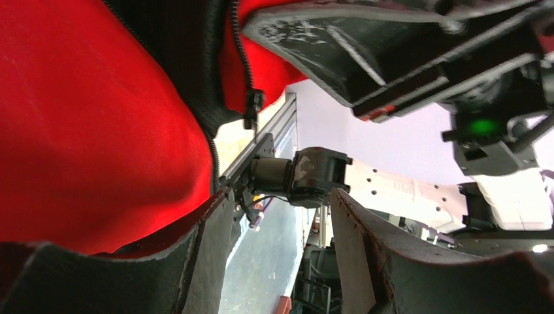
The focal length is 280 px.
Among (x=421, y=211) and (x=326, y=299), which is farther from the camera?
(x=326, y=299)

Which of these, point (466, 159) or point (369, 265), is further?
point (466, 159)

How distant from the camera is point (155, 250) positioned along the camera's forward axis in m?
0.07

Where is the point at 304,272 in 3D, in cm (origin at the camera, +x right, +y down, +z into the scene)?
(17.4, 87.0, 212.5)

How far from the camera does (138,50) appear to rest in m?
0.11

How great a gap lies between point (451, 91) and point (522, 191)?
24.6cm

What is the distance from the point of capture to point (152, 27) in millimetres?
120

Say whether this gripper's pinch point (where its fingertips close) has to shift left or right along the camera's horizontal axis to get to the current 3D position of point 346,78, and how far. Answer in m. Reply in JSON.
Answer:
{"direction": "right", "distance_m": 0.036}

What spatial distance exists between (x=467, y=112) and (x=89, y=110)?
0.25 meters

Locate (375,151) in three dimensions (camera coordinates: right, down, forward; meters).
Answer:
(0.246, -0.015, 0.737)

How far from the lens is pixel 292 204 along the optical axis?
0.44 m

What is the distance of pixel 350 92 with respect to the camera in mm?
159

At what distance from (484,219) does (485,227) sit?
12mm

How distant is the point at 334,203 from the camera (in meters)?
0.14

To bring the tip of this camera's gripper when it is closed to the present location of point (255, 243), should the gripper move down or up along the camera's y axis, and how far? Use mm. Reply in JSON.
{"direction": "down", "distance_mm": 139}

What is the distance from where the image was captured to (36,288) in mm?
34

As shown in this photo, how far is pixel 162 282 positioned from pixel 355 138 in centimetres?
71.6

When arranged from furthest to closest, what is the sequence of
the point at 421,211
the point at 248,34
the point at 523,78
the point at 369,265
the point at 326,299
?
the point at 326,299 → the point at 421,211 → the point at 523,78 → the point at 248,34 → the point at 369,265

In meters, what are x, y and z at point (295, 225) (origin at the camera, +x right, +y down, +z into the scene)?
(0.042, 0.205, 0.849)

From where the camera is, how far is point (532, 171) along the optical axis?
0.27 m

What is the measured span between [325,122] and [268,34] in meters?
0.64

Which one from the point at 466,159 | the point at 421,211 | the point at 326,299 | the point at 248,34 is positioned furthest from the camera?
the point at 326,299

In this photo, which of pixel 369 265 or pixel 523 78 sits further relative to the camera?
pixel 523 78

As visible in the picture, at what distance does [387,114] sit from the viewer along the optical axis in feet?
0.53

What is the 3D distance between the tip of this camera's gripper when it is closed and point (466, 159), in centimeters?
18.1

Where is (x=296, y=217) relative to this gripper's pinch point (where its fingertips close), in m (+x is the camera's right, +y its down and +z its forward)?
(0.044, 0.163, 0.704)

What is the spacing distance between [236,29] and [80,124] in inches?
2.55
